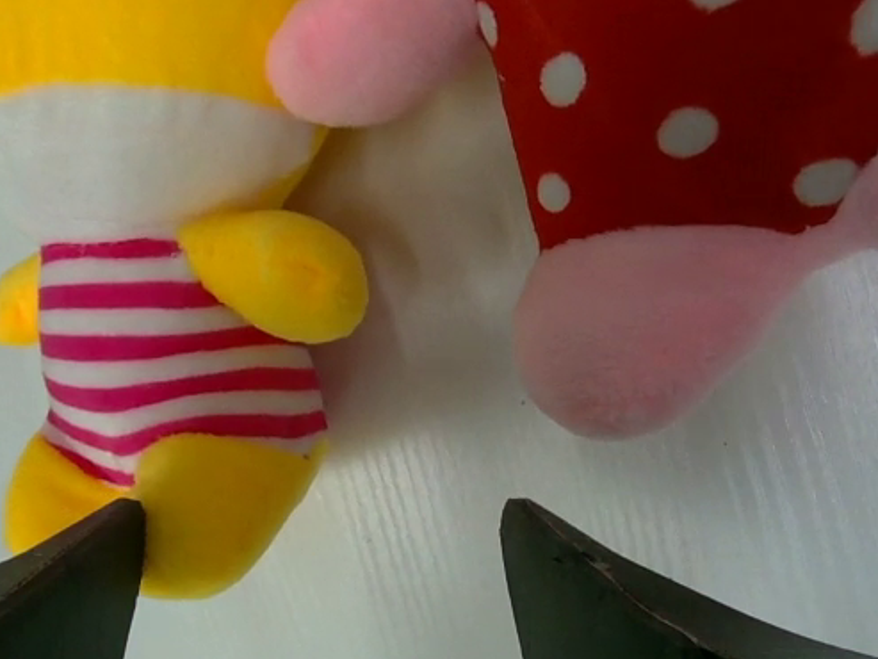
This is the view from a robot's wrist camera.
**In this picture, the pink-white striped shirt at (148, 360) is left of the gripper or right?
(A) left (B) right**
A

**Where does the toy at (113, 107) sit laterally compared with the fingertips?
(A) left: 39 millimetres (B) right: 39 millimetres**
A

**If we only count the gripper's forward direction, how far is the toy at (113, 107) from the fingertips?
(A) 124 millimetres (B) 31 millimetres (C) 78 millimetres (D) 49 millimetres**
D

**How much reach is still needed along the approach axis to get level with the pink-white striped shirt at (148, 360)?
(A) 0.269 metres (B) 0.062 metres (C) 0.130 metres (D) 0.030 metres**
D

